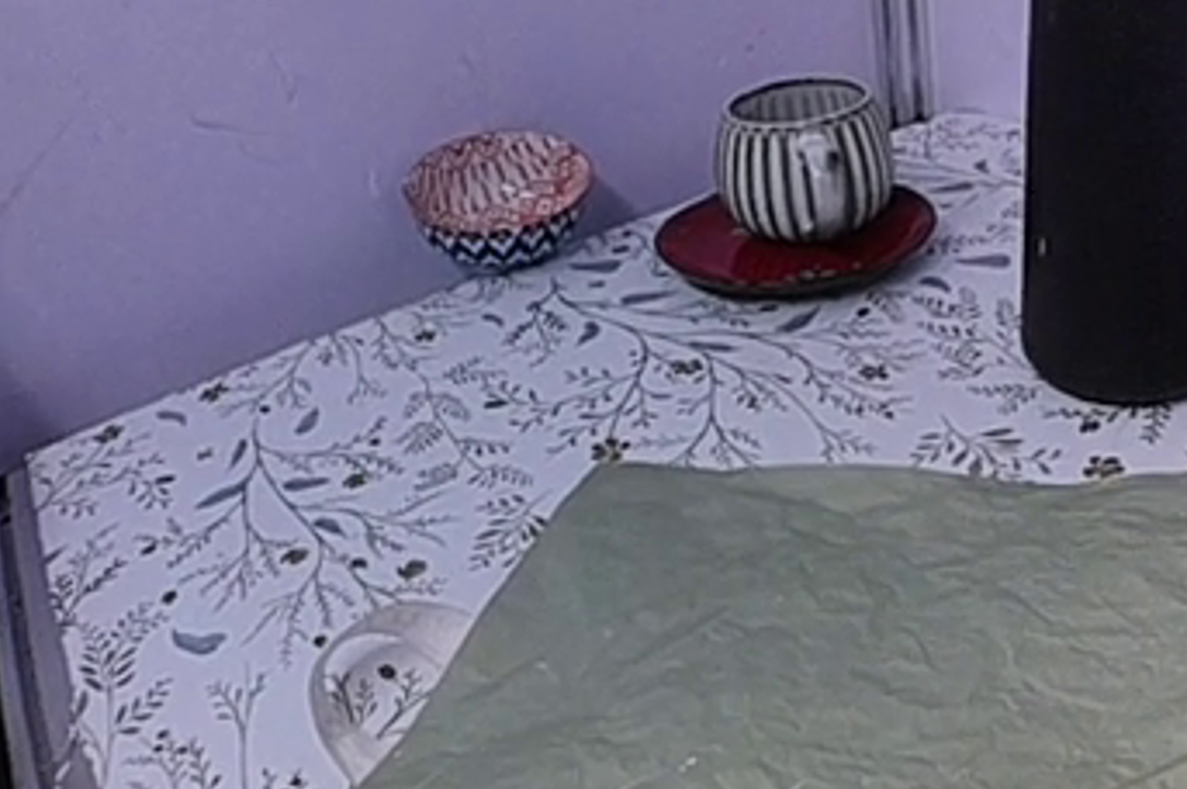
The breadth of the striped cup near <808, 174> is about 9.5 cm.
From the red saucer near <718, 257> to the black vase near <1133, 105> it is 28.4 cm.
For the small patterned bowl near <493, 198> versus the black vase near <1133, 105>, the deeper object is the small patterned bowl.
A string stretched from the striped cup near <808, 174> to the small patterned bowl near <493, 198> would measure 20.9 cm.
